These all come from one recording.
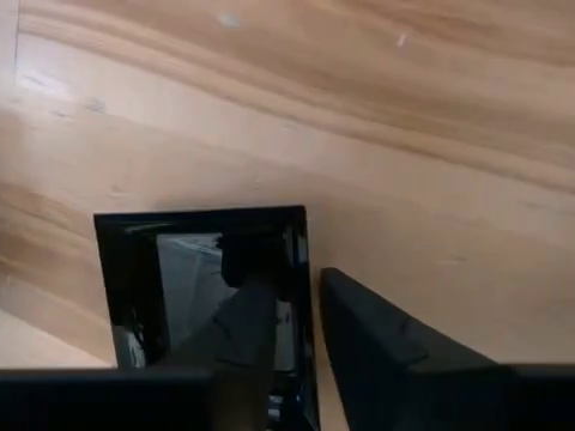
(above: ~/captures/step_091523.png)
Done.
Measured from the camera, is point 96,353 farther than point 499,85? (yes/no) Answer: Yes
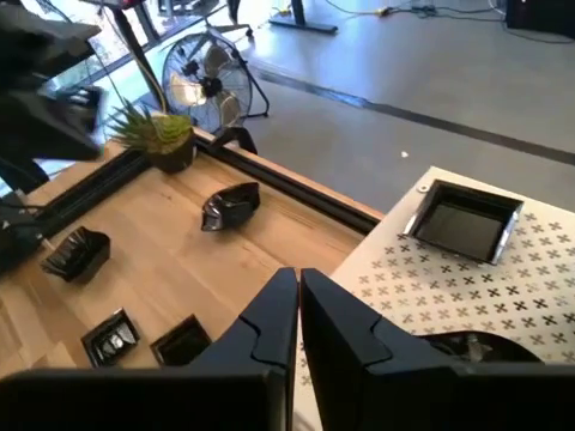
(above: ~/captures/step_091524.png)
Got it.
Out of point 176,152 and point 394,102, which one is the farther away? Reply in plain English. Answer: Point 394,102, it's more distant.
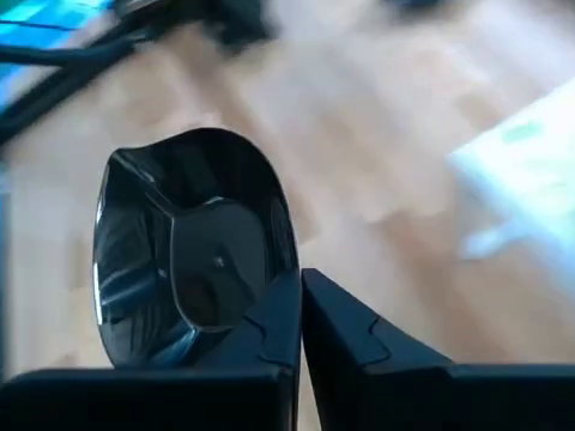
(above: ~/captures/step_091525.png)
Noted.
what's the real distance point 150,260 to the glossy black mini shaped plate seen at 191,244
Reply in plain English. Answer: ~1.7 centimetres
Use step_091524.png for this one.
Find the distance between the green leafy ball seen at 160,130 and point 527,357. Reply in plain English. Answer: About 61.0 centimetres, straight-line.
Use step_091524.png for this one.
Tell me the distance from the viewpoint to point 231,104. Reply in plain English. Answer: Somewhere near 218.5 centimetres.
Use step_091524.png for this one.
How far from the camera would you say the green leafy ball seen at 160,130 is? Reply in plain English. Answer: 65.6 centimetres, roughly.
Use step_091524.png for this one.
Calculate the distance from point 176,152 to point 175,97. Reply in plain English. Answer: 169.9 centimetres
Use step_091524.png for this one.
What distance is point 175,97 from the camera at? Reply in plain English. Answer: It's roughly 219.9 centimetres from the lens.
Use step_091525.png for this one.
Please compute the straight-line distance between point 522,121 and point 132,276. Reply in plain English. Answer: Approximately 19.0 centimetres.
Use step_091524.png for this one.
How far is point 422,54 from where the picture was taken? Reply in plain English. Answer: I'd estimate 253.4 centimetres.
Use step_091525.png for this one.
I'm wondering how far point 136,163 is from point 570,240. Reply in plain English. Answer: 17.9 centimetres or so.
